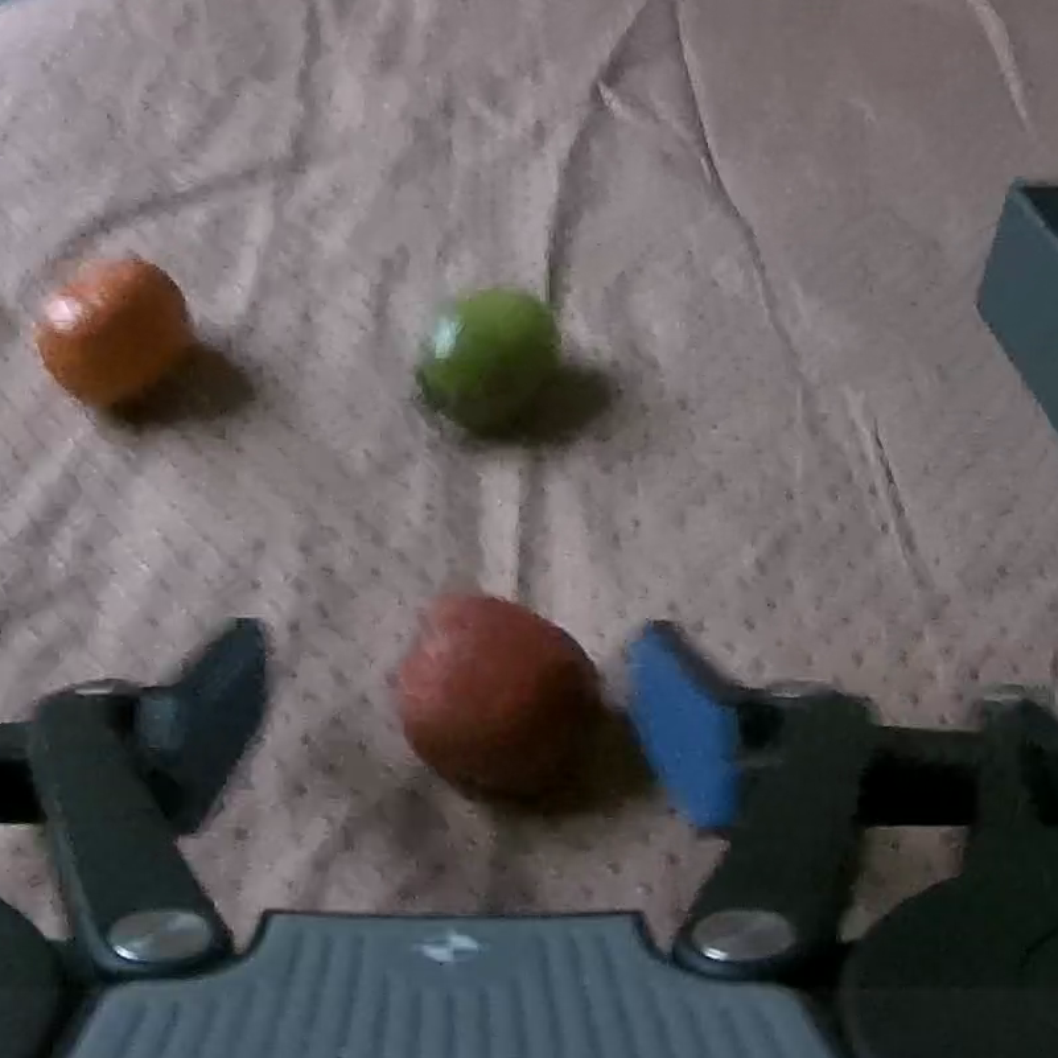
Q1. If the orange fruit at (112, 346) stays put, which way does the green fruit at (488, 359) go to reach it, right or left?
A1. Left.

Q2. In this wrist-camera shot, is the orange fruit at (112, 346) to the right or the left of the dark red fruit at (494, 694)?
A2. Left.

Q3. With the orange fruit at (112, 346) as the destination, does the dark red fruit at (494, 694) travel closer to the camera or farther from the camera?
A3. Farther.

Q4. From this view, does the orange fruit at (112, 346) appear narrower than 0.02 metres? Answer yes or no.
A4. No.

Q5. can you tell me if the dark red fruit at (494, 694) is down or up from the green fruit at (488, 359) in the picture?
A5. Down.

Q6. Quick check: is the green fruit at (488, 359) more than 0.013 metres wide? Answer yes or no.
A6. Yes.

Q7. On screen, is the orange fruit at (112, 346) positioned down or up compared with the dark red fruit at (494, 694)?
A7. Up.

